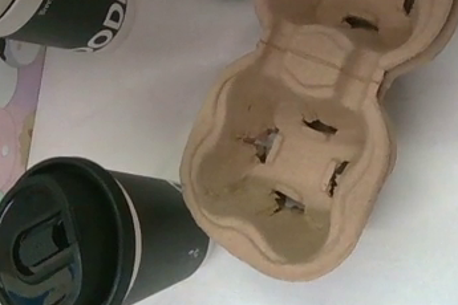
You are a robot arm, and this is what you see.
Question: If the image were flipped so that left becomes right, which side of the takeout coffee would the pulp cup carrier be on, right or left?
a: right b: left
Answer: b

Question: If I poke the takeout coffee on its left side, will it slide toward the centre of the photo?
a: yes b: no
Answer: a

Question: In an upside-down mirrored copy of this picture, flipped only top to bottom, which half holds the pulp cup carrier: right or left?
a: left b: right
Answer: b

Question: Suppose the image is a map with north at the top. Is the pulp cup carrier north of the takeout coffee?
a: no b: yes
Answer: b

